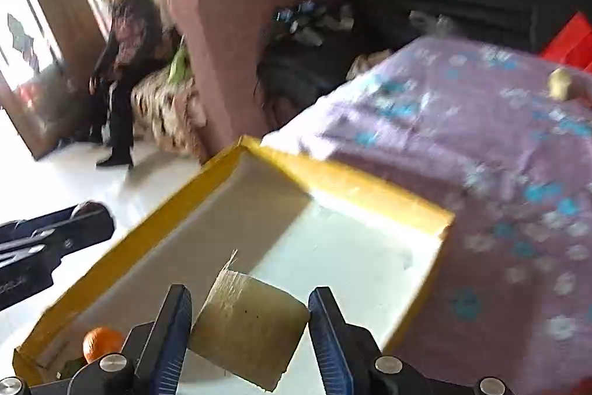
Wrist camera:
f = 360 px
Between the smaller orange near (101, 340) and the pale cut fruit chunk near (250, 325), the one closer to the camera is the pale cut fruit chunk.
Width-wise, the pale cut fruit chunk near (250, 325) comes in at 31 mm.
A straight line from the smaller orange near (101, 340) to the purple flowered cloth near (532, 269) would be 343 mm long.
